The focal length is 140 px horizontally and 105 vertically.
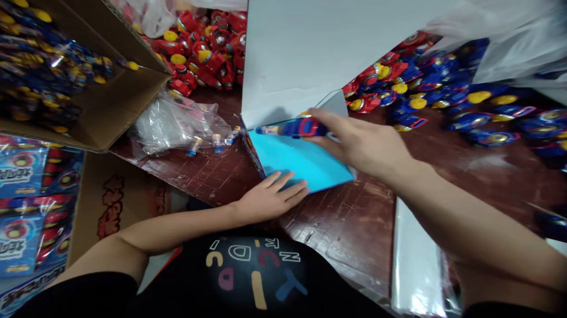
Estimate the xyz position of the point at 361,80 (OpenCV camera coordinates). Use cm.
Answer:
(19.2, -27.1, 43.2)

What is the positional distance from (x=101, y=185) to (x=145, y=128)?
1.347 feet

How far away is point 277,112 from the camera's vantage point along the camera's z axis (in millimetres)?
301

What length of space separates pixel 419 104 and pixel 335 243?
0.544 meters

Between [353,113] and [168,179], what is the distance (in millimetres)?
595

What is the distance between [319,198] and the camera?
0.408 metres

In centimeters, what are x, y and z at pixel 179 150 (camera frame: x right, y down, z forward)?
(-27.6, -3.0, 32.2)

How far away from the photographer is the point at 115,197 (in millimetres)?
420

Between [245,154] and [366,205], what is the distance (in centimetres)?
36.9

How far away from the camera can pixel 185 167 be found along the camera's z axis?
1.055 feet

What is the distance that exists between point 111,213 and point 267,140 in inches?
28.06

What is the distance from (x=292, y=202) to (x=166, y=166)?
332mm

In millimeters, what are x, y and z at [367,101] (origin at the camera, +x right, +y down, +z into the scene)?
(218, -206, 457)

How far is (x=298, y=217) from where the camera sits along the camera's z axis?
1.250ft

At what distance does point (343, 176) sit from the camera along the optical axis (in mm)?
374

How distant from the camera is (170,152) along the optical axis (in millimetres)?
313

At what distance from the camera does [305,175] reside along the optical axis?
347 millimetres

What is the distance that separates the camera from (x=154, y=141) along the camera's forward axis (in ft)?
0.893
